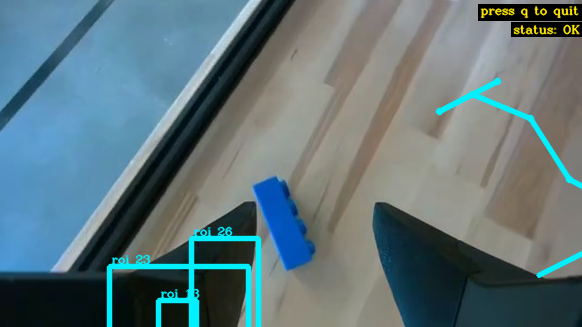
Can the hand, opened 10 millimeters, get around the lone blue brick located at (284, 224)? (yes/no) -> No.
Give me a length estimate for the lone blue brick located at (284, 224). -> It's 64 millimeters long.
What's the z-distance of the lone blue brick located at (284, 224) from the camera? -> Somewhere near 206 millimeters.
